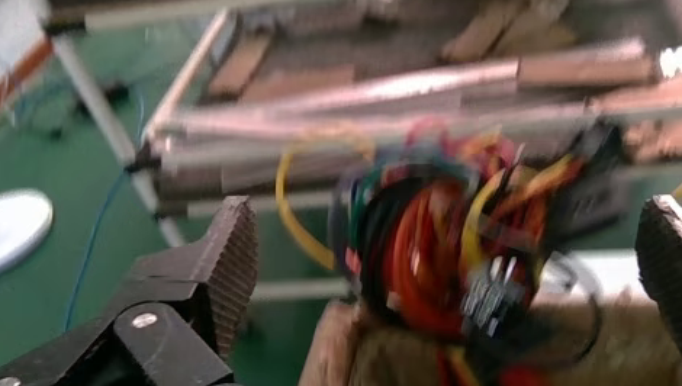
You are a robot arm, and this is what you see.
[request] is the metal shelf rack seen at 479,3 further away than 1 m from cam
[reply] yes
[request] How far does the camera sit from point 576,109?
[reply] 1.03 m
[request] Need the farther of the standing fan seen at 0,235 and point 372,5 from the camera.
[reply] the standing fan seen at 0,235
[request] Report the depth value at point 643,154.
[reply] 0.95 m
